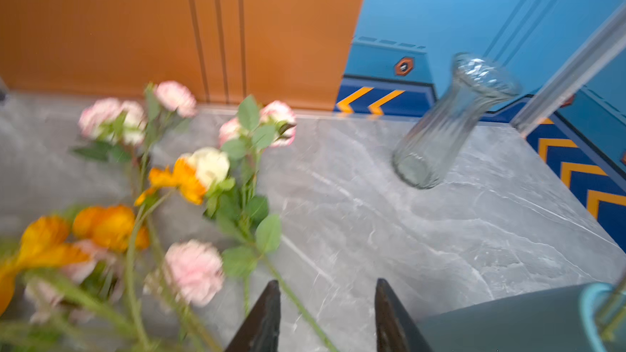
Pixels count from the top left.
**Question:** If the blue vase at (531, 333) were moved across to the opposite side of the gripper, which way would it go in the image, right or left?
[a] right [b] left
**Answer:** [b]

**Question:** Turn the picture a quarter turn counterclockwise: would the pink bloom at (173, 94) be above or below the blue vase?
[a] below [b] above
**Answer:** [a]

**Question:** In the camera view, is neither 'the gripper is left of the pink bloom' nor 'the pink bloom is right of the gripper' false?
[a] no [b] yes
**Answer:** [a]

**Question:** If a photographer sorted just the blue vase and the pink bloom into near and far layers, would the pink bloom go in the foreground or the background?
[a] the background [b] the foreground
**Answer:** [a]

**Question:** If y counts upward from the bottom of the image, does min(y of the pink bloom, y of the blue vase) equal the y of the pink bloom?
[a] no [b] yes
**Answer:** [a]

